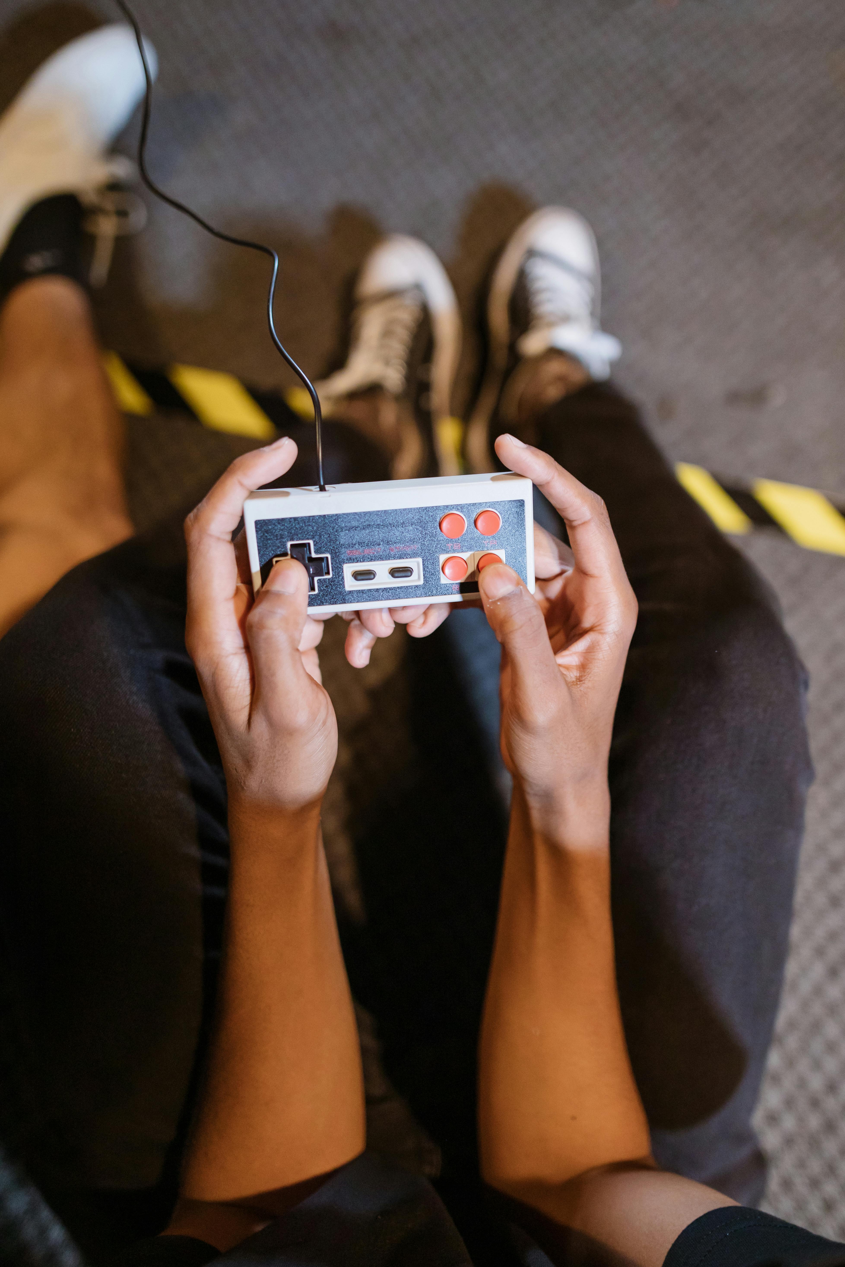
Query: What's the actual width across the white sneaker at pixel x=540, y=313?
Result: The white sneaker at pixel x=540, y=313: about 11.7 centimeters.
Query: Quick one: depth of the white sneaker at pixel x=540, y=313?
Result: Close to 68.9 centimeters.
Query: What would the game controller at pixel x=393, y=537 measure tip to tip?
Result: 12.4 centimeters end to end.
